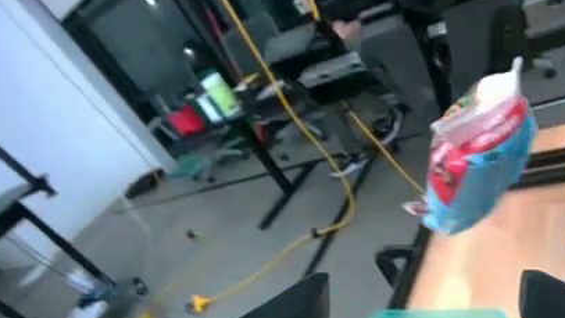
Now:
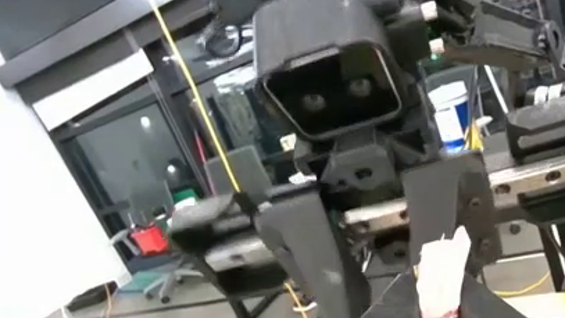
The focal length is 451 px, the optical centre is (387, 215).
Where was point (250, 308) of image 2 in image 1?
[291, 179]
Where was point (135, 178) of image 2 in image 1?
[156, 63]
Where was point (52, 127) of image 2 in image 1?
[62, 17]
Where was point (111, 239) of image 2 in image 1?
[148, 127]
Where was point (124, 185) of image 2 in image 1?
[147, 72]
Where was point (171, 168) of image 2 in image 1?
[188, 51]
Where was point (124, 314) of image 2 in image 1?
[177, 196]
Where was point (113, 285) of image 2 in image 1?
[160, 171]
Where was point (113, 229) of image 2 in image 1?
[147, 118]
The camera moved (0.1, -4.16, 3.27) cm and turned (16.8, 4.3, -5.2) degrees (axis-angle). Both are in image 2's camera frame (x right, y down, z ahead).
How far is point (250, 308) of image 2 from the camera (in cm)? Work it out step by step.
Match in image 1: (291, 179)
Lens distortion: small
Corrected for the turn = (291, 179) rotated by (-16.8, -4.3, 5.2) degrees = (250, 303)
Disparity in y = 303 - 308 = -5 px, too small to triangulate
Depth by eye ≈ 361.8 cm
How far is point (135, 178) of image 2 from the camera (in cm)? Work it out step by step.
Match in image 1: (156, 63)
Lens distortion: small
Corrected for the turn = (156, 63) rotated by (-16.8, -4.3, 5.2) degrees = (136, 176)
Disparity in y = 176 - 178 = -2 px, too small to triangulate
Depth by eye ≈ 464.6 cm
